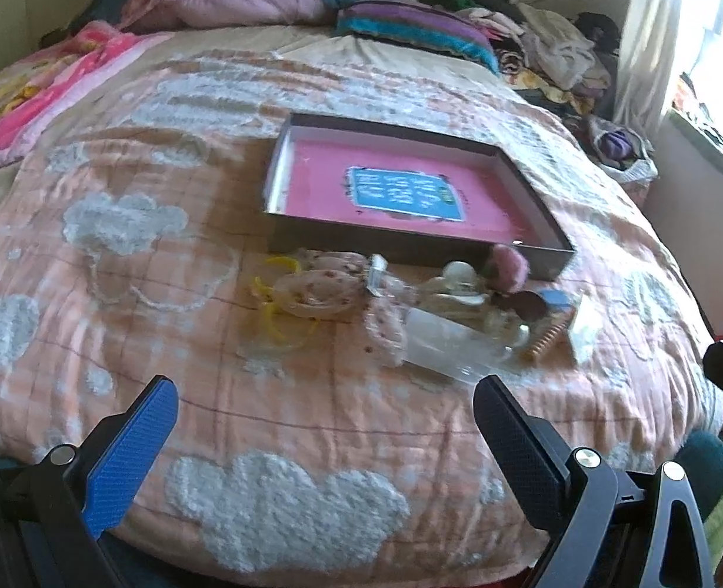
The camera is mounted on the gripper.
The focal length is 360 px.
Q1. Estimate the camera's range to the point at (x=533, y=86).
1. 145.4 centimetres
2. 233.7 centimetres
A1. 1

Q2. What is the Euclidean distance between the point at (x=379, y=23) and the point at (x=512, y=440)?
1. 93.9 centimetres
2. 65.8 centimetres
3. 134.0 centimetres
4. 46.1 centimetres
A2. 3

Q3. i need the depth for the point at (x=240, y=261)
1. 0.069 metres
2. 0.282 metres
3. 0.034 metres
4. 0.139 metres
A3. 2

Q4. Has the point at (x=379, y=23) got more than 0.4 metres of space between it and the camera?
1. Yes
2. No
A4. 1

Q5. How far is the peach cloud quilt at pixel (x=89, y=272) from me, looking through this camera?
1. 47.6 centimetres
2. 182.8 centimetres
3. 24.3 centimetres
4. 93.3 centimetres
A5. 3

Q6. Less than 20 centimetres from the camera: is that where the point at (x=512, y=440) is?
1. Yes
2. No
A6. 1

